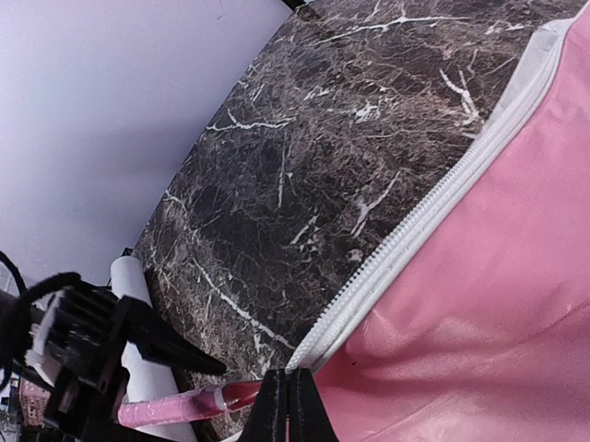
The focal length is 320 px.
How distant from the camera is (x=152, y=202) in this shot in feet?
2.241

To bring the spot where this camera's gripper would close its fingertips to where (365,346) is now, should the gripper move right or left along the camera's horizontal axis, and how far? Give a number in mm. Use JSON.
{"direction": "right", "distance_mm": 45}

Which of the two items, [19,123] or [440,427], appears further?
[19,123]

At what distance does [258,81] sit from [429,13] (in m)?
0.332

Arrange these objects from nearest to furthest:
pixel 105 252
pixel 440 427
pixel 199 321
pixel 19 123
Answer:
pixel 440 427 → pixel 199 321 → pixel 19 123 → pixel 105 252

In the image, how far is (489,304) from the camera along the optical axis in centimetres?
15.8

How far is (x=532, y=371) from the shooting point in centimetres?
12.7

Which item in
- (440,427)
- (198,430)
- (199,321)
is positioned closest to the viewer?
(440,427)

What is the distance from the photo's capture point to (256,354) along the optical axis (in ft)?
0.956

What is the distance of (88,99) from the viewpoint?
1.712 feet

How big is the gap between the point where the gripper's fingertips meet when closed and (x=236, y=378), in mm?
237

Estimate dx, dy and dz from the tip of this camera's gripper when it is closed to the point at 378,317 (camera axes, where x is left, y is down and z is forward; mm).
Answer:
(-51, 1, 72)

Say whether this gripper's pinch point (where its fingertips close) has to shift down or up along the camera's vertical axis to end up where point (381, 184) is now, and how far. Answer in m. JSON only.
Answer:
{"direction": "up", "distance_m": 0.085}

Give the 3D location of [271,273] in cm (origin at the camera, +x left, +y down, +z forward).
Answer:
(1.6, 5.3, 32.4)

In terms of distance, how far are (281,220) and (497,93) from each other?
25.2 centimetres

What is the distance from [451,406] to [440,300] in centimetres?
6.7

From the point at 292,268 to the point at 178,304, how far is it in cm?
21.7

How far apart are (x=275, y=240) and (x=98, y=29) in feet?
1.827

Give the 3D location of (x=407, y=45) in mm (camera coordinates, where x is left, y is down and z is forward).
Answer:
(-143, -207, 314)

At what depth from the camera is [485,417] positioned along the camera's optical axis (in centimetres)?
13.3

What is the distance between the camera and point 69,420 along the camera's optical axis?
0.426 ft

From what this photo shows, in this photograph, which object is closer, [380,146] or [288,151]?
[380,146]

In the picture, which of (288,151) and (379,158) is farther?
(288,151)

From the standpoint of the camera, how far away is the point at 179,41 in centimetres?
56.8

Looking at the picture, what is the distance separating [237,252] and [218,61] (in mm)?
475

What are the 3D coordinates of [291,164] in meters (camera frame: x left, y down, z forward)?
(-0.006, -0.068, 0.374)

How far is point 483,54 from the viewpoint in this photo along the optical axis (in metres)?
0.236
